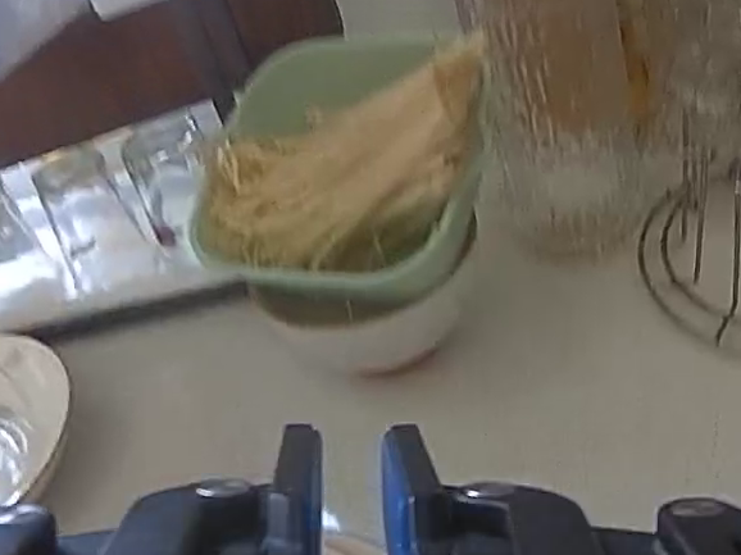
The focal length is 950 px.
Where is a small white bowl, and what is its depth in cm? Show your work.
Location: (357, 337)
Edges: (285, 340), (471, 290)
Apparent span = √((471 − 285)² + (340 − 290)²) = 193 px
Actual span ≈ 9.1 cm
Distance = focal length × actual span / apparent span = 950 × 9.1 / 193 = 44.8 cm
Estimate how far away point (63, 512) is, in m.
0.469
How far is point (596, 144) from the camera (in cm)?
48.7
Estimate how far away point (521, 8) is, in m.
0.509
